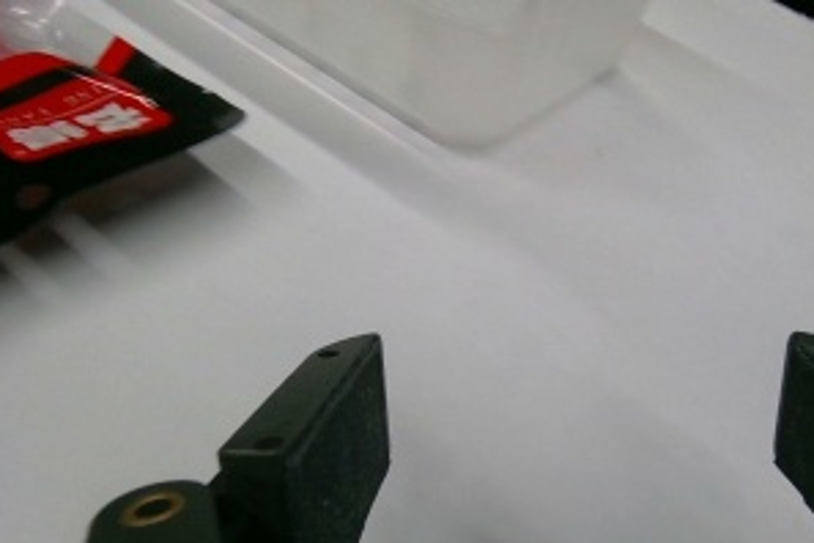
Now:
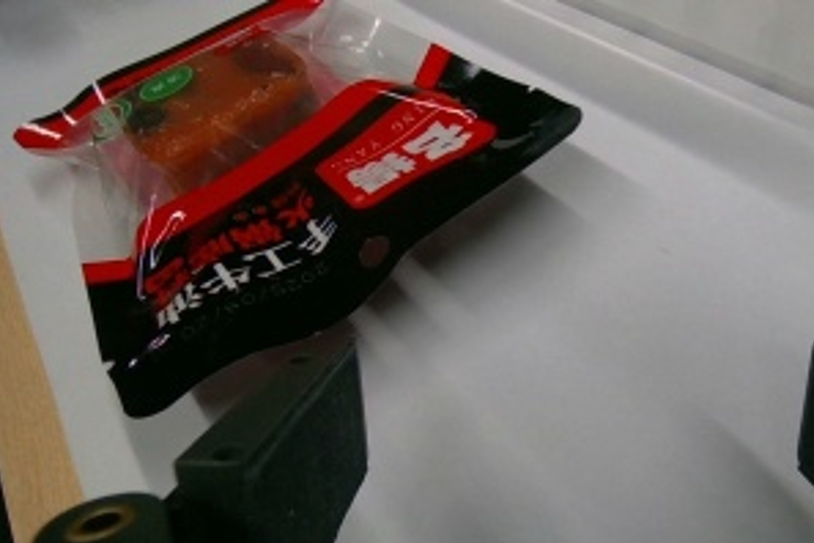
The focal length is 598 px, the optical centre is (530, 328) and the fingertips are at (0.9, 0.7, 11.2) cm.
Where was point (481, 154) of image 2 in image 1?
[153, 135]
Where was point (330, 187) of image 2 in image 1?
out of view
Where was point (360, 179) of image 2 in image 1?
[23, 137]
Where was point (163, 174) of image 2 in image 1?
out of view
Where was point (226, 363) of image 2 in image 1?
out of view
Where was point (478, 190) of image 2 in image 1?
[144, 158]
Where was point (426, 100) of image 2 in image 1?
[105, 82]
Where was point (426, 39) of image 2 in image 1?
[110, 31]
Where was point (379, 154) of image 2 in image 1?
[48, 120]
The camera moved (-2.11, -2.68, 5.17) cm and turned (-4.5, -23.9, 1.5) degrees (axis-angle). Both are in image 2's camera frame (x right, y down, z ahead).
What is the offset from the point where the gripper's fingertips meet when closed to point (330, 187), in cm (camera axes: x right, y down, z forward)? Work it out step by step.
Same point in image 1: out of view, so can't triangulate
Depth by eye ≈ 14.6 cm
Right of the camera = (x − centre x) × depth ÷ focal length = (330 − 530) × 14.6 ÷ 598 = -4.9 cm
Down from the camera = (y − centre y) × depth ÷ focal length = (187 − 328) × 14.6 ÷ 598 = -3.4 cm
Offset = (right, down, depth) − fingertips = (-4.9, -3.4, 14.6) − (0.9, 0.7, 11.2) = (-5.8, -4.1, 3.4) cm
Is that point where the fingertips would close? no
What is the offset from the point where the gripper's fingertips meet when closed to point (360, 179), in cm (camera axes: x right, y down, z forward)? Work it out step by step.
Same point in image 1: (23, 137)
Lens distortion: small
Without the rotation = (23, 137) rotated by (4.5, 23.9, -1.5) degrees = (343, 138)
Disparity in y = 138 − 179 = -41 px
Pixels from centre = 138 − 328 = -190 px
Depth = (focal length × move down − pixels from centre × move ahead) ÷ disparity = (598 × (-2.68) − (-190) × 5.17) ÷ (-41) = (-1602.64 − (-982.3)) ÷ (-41) = -620.34 ÷ (-41) = 15.1 cm
Right of the camera = (x − centre x) × depth ÷ focal length = (360 − 530) × 15.1 ÷ 598 = -4.3 cm
Down from the camera = (y − centre y) × depth ÷ focal length = (179 − 328) × 15.1 ÷ 598 = -3.8 cm
Offset = (right, down, depth) − fingertips = (-4.3, -3.8, 15.1) − (0.9, 0.7, 11.2) = (-5.2, -4.5, 3.9) cm
Is that point where the fingertips would close? no
